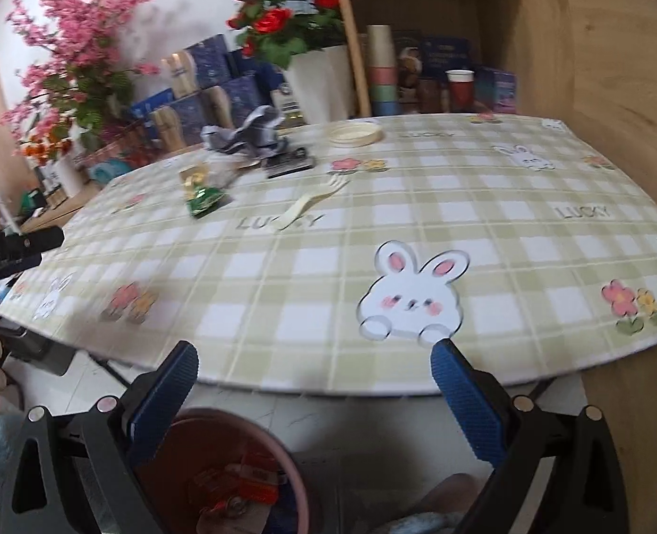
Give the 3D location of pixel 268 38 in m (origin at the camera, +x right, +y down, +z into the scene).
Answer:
(-0.123, -0.486, 0.469)

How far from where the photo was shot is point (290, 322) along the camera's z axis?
7.77 inches

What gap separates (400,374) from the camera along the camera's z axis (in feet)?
0.511

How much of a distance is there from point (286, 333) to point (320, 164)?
10.91 inches

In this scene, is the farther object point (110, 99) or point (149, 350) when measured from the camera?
point (110, 99)

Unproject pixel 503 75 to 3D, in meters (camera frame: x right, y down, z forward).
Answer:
(0.453, -0.482, 0.521)

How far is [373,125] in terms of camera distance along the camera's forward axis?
44.8 cm

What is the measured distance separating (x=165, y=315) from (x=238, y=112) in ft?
2.609

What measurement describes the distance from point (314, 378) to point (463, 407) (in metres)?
0.101

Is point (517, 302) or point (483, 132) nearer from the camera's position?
point (517, 302)

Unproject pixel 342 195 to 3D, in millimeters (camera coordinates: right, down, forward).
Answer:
(16, -79, 315)

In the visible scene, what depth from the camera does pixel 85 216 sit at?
510mm

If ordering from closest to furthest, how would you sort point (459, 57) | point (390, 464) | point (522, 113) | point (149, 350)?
point (149, 350) → point (390, 464) → point (522, 113) → point (459, 57)

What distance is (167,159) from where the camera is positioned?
64.1cm

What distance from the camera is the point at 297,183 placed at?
0.358 meters

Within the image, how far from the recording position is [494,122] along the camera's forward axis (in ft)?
1.509

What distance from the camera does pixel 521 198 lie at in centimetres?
26.0

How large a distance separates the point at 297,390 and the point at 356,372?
3.6 cm

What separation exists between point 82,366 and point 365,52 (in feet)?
4.707

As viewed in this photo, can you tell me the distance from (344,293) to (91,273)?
1.151 feet

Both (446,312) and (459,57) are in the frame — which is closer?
(446,312)

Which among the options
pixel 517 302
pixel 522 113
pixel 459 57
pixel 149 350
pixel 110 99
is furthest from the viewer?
pixel 110 99

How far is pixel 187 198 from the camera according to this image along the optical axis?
1.216 ft
